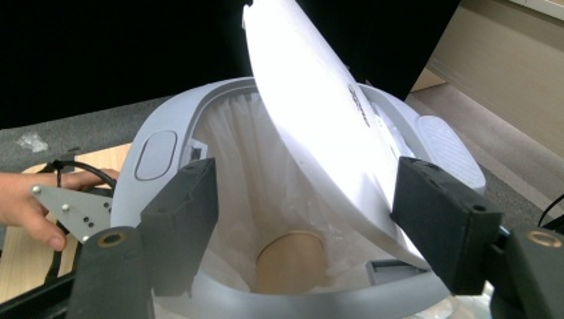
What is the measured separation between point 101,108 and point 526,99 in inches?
78.92

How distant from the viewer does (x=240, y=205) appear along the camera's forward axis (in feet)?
0.926

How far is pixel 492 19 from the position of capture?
1.272 meters

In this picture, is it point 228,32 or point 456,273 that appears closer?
point 456,273

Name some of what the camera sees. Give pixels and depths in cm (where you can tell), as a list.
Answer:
- beige cylinder [289,262]: 27.9 cm
- clear plastic liner [246,165]

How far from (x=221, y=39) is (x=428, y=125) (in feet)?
4.519

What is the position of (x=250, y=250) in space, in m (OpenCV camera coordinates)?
(-0.033, 0.098, 0.309)

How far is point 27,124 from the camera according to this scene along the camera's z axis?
138.2 centimetres

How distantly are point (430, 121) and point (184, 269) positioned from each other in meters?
0.196

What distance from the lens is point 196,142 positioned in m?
0.191

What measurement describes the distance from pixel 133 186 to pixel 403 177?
0.458ft

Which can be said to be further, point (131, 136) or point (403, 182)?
point (131, 136)

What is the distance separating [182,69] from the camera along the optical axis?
4.778 feet

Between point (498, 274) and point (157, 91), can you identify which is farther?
point (157, 91)

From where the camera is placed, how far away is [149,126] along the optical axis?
0.642 ft

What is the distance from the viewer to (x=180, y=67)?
143.7 centimetres

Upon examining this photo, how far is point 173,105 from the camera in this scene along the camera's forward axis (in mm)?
211

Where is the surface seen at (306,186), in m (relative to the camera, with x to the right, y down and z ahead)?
(0.025, 0.028, 0.292)
